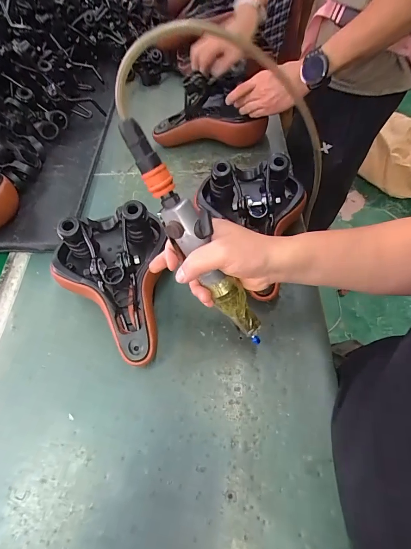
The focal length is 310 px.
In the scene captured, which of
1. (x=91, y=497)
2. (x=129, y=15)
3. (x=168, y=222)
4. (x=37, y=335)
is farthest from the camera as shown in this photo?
(x=129, y=15)

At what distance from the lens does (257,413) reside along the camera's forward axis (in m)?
0.404

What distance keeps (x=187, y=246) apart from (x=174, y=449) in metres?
0.256

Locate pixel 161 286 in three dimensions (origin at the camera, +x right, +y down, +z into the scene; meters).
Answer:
(-0.071, 0.019, 0.492)

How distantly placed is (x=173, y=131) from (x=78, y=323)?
450 millimetres

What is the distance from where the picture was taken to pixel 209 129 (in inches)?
26.14

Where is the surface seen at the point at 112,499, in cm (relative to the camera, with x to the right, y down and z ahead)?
(-11.0, 26.5, 36.2)

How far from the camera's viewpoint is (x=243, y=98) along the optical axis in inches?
23.19

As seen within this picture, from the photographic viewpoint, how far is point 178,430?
39.7 cm

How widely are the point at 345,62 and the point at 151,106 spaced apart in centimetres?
56.3

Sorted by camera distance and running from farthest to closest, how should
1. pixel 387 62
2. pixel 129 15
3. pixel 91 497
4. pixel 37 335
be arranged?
pixel 129 15 > pixel 387 62 > pixel 37 335 > pixel 91 497

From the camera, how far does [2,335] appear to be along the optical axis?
1.551 feet

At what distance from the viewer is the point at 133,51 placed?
257 millimetres

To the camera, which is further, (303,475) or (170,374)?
(170,374)

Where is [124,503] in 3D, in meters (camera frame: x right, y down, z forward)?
(-0.095, 0.269, 0.360)

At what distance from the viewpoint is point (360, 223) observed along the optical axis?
1.601 m

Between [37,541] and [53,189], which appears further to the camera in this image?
[53,189]

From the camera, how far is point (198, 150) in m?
0.686

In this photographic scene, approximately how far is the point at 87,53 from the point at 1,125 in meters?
0.402

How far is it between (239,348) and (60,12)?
0.921m

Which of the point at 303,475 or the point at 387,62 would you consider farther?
the point at 387,62

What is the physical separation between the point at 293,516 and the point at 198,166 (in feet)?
1.989

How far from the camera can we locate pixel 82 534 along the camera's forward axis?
0.345 m
